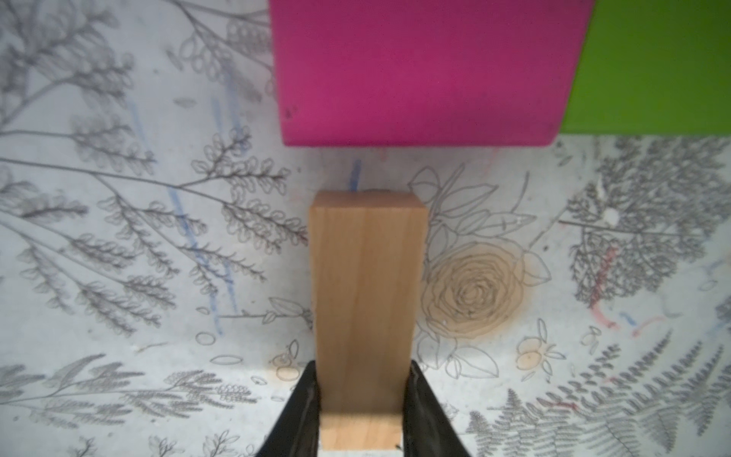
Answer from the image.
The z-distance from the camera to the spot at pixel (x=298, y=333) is 9 centimeters.
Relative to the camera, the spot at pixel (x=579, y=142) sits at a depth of 7 centimeters.
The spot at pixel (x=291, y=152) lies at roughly 7 centimeters from the camera.
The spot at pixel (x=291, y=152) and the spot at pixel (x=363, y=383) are 7 centimeters apart.
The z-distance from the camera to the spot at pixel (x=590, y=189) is 8 centimeters.
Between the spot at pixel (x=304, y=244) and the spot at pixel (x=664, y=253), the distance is 12 centimeters.
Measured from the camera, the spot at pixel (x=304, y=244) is 8 centimeters away.
